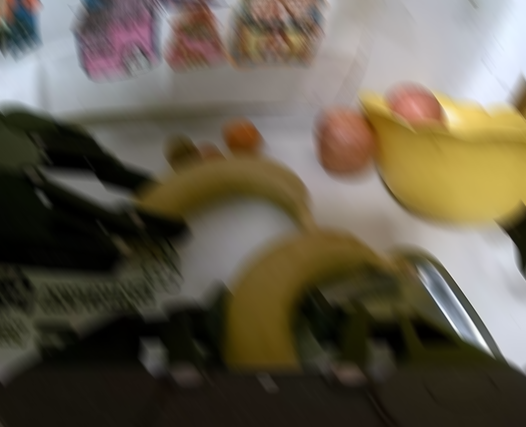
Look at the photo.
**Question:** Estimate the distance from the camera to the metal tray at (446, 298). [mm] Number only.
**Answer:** 189

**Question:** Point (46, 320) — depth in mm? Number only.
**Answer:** 138

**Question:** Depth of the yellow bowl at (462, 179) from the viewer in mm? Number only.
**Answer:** 166

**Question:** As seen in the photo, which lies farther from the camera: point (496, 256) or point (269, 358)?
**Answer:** point (496, 256)

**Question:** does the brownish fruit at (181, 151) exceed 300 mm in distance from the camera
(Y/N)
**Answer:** N

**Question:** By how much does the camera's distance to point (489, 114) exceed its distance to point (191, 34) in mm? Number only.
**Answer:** 49

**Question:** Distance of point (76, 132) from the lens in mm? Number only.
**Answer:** 163

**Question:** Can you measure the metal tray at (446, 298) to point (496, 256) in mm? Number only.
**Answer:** 138

